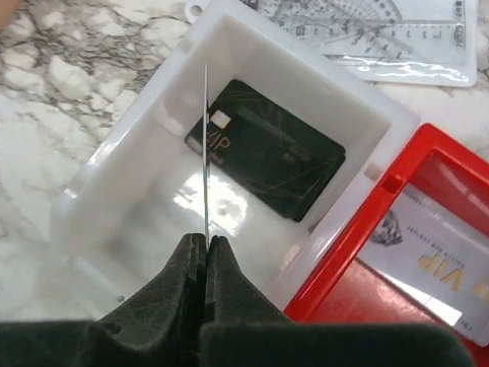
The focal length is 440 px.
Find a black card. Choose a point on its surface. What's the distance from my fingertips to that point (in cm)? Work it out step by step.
Where the fingertips would meet: at (209, 245), depth ~ 14.9 cm
Black card: at (277, 156), depth ~ 28.1 cm
Ahead = object depth - fingertip depth = 28.1 - 14.9 = 13.2 cm
Right of the fingertips ~ 3.9 cm
Down from the fingertips ~ -4.0 cm
Distance = sqrt(ahead**2 + right**2 + down**2) = sqrt(13.2**2 + 3.9**2 + (-4.0)**2) = 14.3 cm
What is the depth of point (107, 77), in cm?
30.9
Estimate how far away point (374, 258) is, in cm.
25.8
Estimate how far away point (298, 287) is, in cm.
20.1
